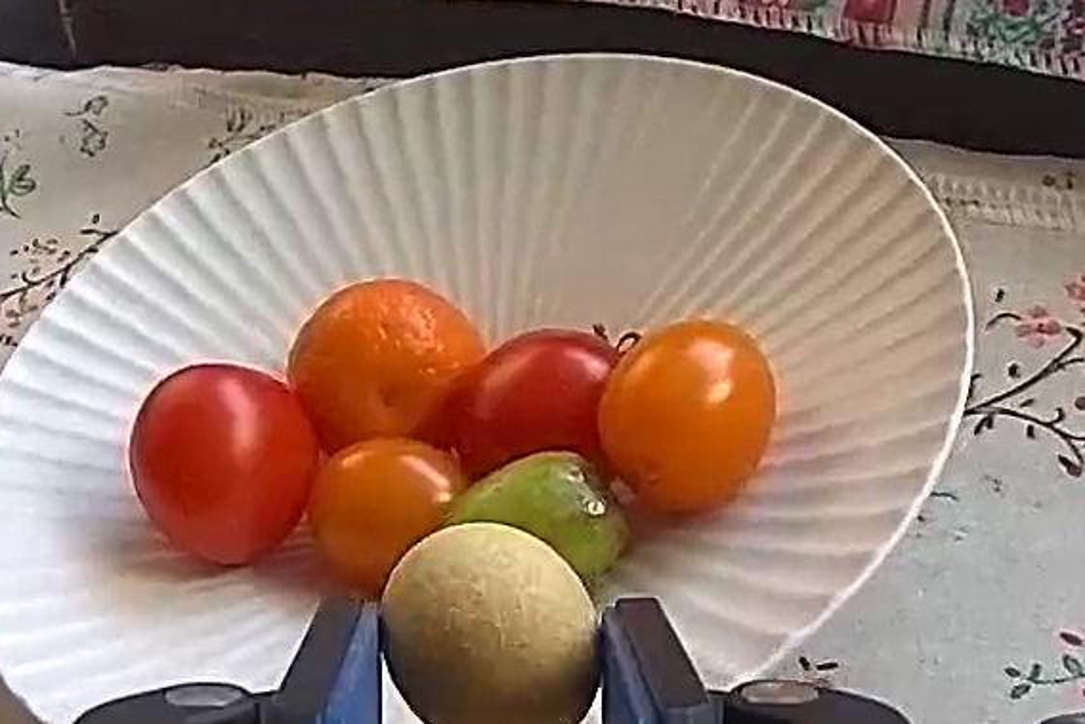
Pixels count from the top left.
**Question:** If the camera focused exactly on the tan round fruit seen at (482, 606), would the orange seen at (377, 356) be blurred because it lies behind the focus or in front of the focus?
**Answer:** Behind the focus

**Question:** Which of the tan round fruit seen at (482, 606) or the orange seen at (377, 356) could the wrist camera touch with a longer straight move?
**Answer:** The orange

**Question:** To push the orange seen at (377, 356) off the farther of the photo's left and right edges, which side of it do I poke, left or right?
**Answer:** Left

